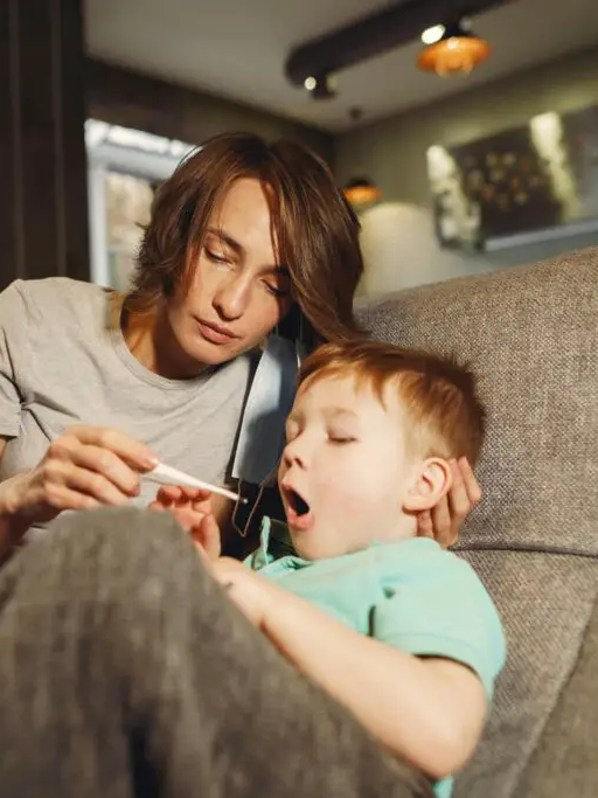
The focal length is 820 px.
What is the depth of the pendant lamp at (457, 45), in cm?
373.8
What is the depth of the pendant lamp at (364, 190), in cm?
565.6
